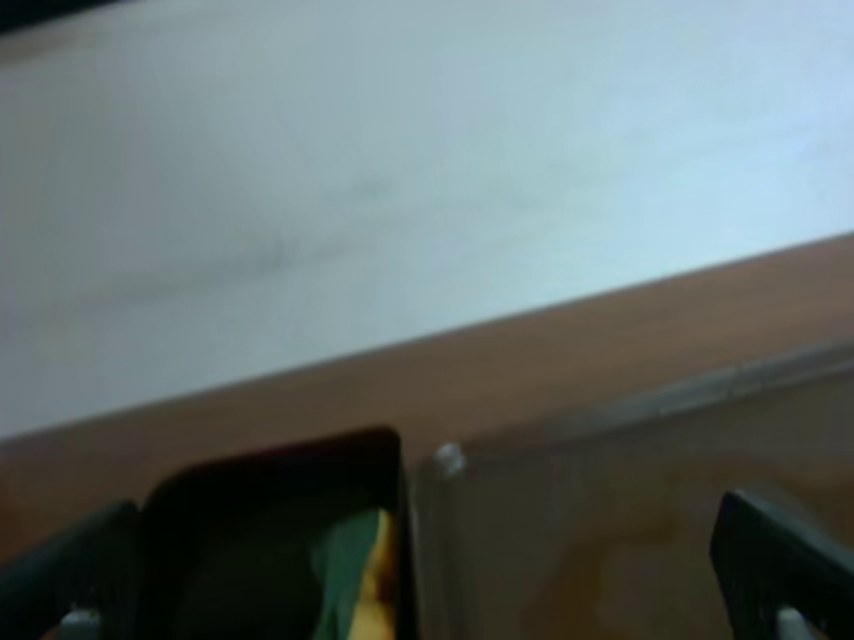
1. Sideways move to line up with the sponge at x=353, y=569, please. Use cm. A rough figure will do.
Estimate: 4 centimeters to the left.
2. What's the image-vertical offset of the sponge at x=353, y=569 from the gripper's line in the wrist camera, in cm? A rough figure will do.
Around 19 centimeters down, I think.
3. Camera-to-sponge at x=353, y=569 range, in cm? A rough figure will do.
Roughly 31 centimeters.
